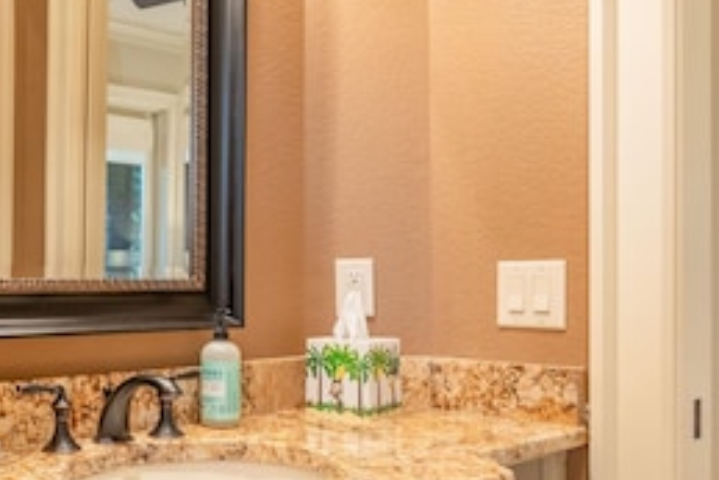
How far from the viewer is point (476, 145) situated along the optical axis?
69.4 inches

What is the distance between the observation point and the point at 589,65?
157 centimetres

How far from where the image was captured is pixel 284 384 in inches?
68.9

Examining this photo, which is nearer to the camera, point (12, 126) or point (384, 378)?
point (12, 126)

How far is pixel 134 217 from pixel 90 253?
4.1 inches

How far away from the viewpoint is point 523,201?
1.68m

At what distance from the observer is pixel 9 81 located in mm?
1388

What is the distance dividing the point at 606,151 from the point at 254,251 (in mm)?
665

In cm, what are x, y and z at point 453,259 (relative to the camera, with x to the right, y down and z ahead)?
(18, 4, 179)

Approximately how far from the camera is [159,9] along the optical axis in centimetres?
160

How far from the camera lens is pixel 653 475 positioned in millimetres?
1465

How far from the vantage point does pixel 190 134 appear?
1.64 metres

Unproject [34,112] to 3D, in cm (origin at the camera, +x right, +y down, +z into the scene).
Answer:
(-50, -19, 142)

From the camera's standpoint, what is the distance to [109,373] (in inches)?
59.6

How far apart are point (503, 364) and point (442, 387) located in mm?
142

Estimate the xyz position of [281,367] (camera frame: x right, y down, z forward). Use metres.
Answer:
(-0.15, 0.25, 1.75)

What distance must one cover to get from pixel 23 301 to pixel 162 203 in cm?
30

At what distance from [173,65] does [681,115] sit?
856 millimetres

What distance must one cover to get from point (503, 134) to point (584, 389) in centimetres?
49

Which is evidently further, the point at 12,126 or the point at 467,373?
the point at 467,373

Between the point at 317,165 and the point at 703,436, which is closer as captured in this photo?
the point at 703,436
